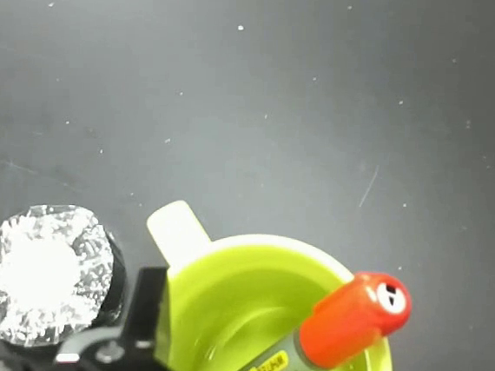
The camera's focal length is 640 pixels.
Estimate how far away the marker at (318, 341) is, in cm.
19.4
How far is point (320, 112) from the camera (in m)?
0.336
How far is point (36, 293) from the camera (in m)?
0.303
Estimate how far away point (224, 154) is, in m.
0.337
